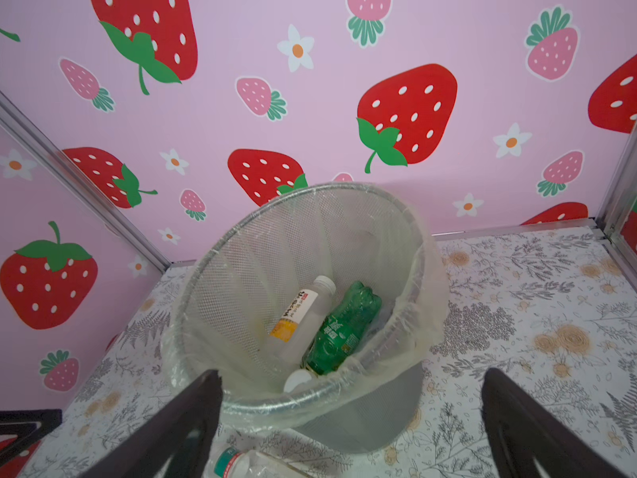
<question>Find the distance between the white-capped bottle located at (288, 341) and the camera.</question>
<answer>368 millimetres</answer>
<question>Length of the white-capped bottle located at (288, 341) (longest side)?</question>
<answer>151 millimetres</answer>
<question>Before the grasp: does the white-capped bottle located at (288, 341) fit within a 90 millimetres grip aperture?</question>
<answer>yes</answer>
